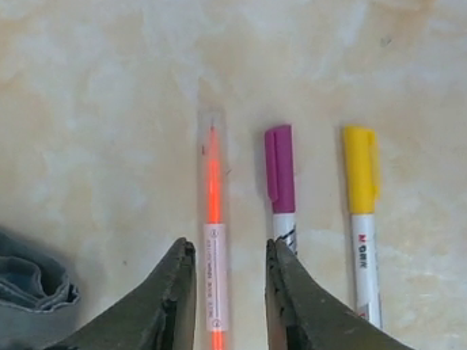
Which side edge of the image does the yellow-capped pen at (x=360, y=139) manage to be nearer to than the orange pen at (x=212, y=121), right or left?
Right
Trading the positions of the yellow-capped pen at (x=360, y=139) and the orange pen at (x=212, y=121), which of them, the orange pen at (x=212, y=121) or the yellow-capped pen at (x=360, y=139), moves to the left?
The yellow-capped pen
